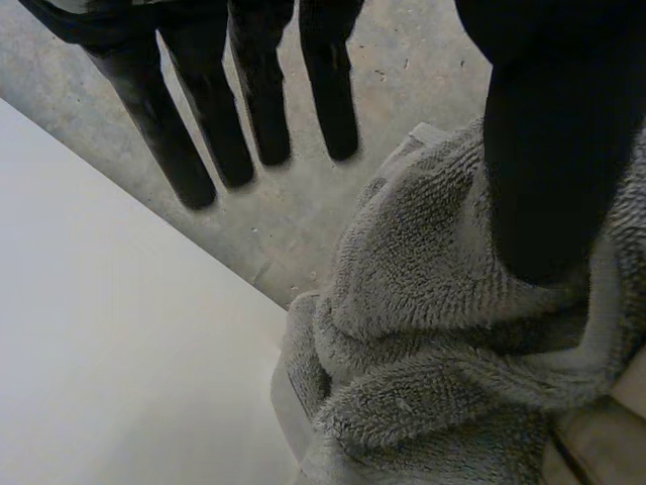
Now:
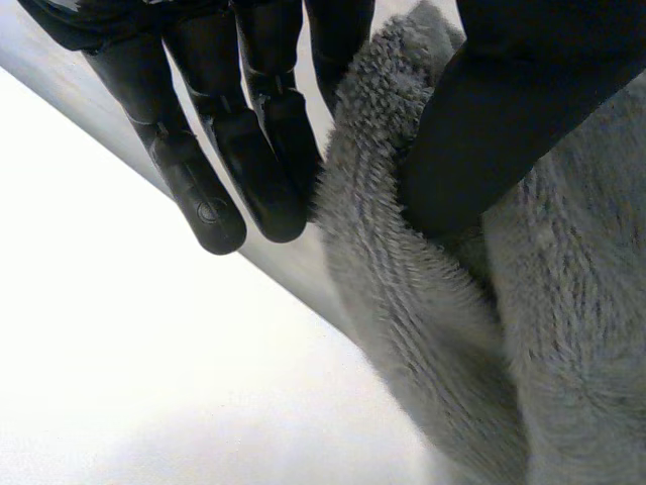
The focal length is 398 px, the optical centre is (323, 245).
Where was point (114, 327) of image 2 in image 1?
out of view
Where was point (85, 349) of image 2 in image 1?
out of view
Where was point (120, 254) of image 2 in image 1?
out of view
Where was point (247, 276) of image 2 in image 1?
[131, 212]
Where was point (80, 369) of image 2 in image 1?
out of view
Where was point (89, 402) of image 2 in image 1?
out of view
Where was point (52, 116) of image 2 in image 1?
out of view
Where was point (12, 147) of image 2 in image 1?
out of view
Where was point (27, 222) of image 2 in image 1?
out of view
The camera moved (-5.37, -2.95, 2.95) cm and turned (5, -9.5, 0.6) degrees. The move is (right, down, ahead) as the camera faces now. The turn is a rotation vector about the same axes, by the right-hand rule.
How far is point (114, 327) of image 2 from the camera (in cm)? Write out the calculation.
Match in image 1: out of view, so can't triangulate
Estimated depth ~ 38.8 cm
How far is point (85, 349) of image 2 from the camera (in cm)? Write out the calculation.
Match in image 1: out of view, so can't triangulate
Estimated depth ~ 37.5 cm
